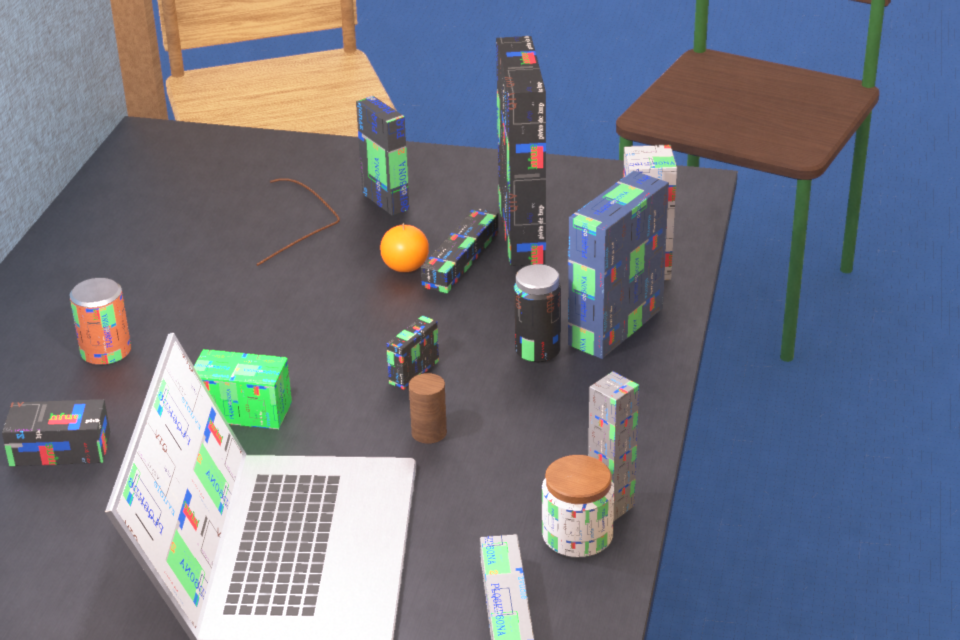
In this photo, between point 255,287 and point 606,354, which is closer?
point 606,354

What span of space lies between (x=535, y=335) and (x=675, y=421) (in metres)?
0.242

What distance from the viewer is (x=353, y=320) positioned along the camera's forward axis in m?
2.576

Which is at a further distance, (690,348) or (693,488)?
(693,488)

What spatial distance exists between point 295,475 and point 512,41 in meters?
0.820

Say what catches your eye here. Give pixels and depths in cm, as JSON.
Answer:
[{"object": "jar", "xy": [578, 506], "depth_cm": 208.0}]

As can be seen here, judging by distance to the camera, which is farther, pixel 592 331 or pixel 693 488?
pixel 693 488

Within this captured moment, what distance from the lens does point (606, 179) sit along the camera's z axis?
291.4cm

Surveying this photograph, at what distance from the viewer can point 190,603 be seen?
201.5cm

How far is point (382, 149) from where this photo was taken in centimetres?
277.5

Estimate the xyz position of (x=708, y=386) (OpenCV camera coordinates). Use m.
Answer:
(0.466, 0.136, 3.466)

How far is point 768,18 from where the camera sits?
16.183 feet

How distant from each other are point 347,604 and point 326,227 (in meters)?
0.901

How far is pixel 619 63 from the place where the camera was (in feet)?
15.448

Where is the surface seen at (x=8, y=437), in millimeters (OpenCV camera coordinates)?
(-631, 157, 2275)

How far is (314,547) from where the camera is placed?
84.08 inches

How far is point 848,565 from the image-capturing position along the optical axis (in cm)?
301.9

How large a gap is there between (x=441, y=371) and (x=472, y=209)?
0.398 m
